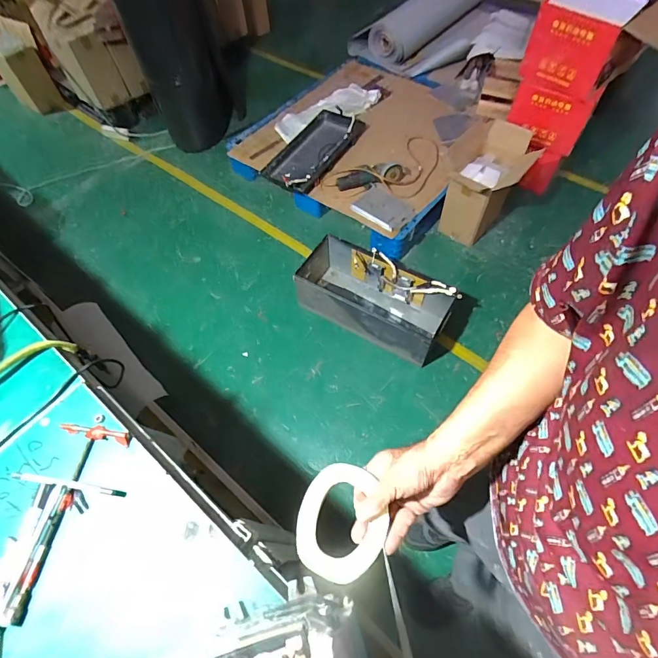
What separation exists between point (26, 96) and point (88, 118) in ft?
1.330

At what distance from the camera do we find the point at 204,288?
166.8 cm

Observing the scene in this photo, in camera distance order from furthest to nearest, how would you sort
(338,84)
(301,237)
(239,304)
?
(338,84), (301,237), (239,304)

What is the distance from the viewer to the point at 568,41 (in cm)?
148.7

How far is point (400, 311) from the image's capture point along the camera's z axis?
5.375 feet

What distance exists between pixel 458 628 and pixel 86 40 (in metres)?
2.560

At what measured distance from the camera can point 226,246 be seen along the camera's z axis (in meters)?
1.803

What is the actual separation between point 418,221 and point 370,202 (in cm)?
23.0

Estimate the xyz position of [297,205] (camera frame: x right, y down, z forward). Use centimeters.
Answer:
(-14.7, -57.2, 181.1)

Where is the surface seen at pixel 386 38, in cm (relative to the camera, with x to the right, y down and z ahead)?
(32.4, -162.2, 218.3)

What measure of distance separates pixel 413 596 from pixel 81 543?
3.060 feet

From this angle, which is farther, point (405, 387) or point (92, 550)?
point (405, 387)

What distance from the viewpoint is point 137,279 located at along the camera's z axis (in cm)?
170.5

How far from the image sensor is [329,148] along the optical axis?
6.002 ft

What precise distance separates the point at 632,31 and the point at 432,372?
4.637ft

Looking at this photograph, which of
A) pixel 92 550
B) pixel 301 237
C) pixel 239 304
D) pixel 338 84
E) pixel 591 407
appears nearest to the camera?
pixel 591 407

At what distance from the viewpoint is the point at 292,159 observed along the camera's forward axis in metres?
1.794

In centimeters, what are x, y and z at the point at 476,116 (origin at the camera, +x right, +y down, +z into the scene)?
(77.6, -111.7, 205.4)

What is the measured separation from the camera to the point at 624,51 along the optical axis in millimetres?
1514

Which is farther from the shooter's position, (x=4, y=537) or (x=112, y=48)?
(x=112, y=48)

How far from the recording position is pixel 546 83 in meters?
1.627

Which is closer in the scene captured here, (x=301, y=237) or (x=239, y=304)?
(x=239, y=304)

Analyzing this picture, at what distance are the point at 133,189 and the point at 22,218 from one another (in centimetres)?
49.1
